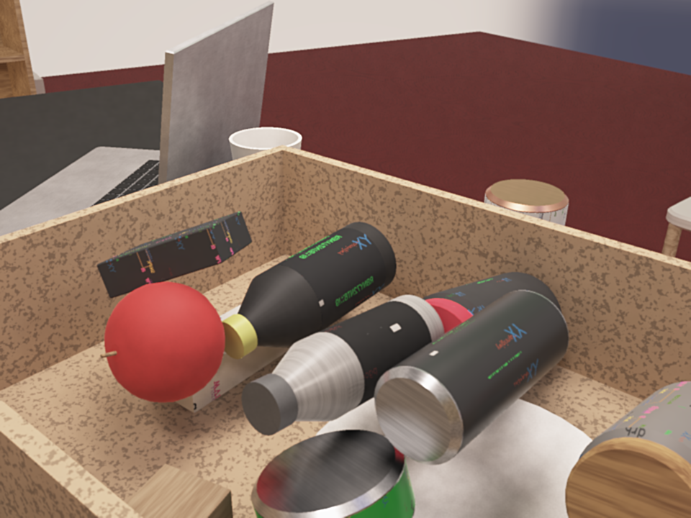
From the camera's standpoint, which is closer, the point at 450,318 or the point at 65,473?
the point at 65,473

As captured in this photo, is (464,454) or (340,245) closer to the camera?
(464,454)

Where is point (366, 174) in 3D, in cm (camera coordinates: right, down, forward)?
(1.9, -7.8, 64.7)

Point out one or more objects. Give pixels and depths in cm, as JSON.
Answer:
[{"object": "bottle", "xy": [340, 365], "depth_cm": 38.6}, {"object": "box", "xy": [175, 255], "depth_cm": 47.3}]

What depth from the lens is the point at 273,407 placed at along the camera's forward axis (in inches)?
14.34

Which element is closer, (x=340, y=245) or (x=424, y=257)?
(x=340, y=245)

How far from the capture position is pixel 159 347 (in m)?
0.439

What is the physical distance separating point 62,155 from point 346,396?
2.684ft

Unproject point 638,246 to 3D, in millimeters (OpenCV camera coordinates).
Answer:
(1008, -43, 2428)

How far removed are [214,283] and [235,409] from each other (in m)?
0.190

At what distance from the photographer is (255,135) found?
0.793m

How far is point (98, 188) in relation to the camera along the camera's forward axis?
0.900m

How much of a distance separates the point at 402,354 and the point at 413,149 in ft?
9.826

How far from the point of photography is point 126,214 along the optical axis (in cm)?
58.4

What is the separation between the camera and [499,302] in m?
0.423

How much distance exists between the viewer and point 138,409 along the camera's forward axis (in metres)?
0.526

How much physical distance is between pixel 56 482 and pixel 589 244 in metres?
0.396

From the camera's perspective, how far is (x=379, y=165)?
3.130 metres
